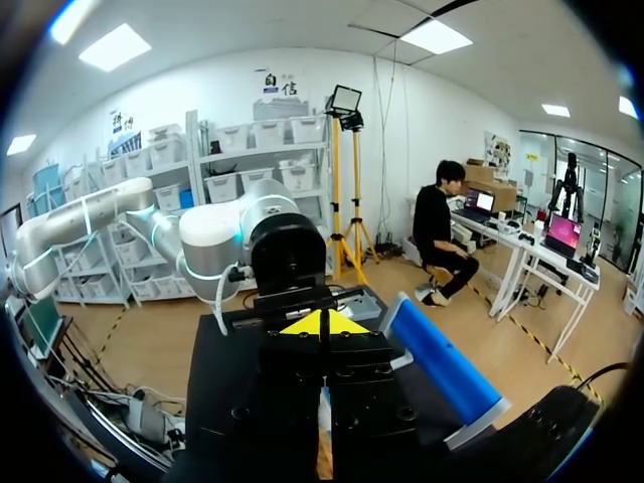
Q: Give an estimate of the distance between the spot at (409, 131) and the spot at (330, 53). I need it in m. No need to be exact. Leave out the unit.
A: 1.4
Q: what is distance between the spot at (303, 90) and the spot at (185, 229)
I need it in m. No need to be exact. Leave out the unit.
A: 2.3
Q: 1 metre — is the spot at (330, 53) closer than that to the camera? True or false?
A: False.
